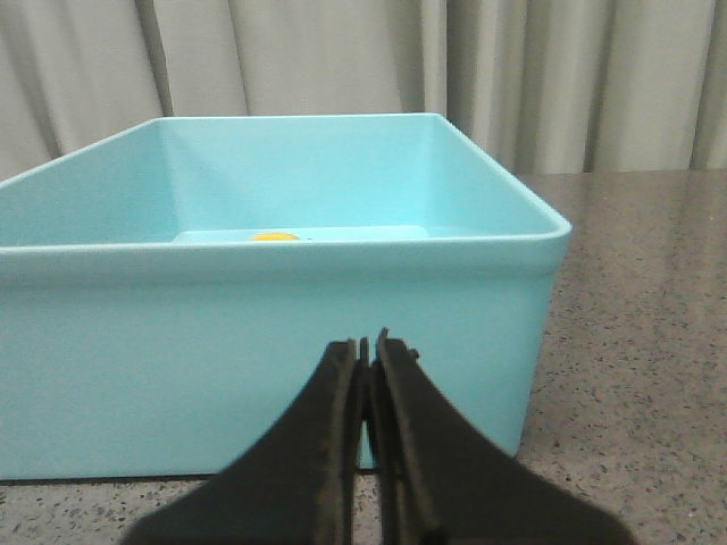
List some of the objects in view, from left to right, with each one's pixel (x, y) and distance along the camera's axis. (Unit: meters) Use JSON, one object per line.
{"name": "light blue plastic bin", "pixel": [168, 287], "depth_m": 0.186}
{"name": "beige curtain", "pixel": [542, 85], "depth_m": 0.681}

